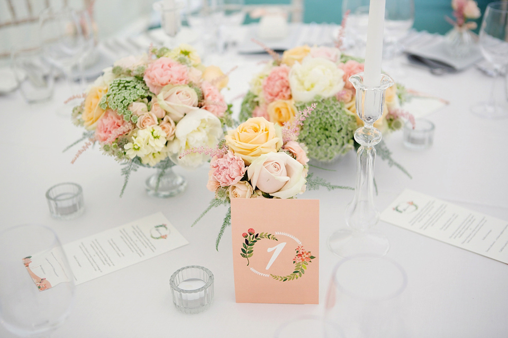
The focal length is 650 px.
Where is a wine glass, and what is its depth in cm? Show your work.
Location: (66, 43)
Endpoints: (63, 7), (69, 114)
Apparent span = √((69 - 63)² + (114 - 7)²) = 107 px
Actual span ≈ 20.8 cm
Distance from the camera = focal length · actual span / apparent span = 650 · 20.8 / 107 = 126.4 cm
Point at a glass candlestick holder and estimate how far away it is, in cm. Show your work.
Location: (363, 199)
Endpoints: (358, 259), (382, 74)
Apparent span = √((382 - 358)² + (259 - 74)²) = 187 px
Actual span ≈ 25.4 cm
Distance from the camera = focal length · actual span / apparent span = 650 · 25.4 / 187 = 88.3 cm
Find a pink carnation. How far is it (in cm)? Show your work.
Location: (165, 74)
Endpoints: (143, 78), (188, 69)
Apparent span = √((188 - 143)² + (78 - 69)²) = 46 px
Actual span ≈ 6.5 cm
Distance from the camera = focal length · actual span / apparent span = 650 · 6.5 / 46 = 91.8 cm
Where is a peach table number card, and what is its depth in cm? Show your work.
Location: (275, 250)
Endpoints: (270, 199), (281, 302)
Apparent span = √((281 - 270)² + (302 - 199)²) = 104 px
Actual span ≈ 12.7 cm
Distance from the camera = focal length · actual span / apparent span = 650 · 12.7 / 104 = 79.4 cm
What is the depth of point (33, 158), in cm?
117.1
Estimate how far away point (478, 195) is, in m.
1.02
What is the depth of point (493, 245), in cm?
90.6
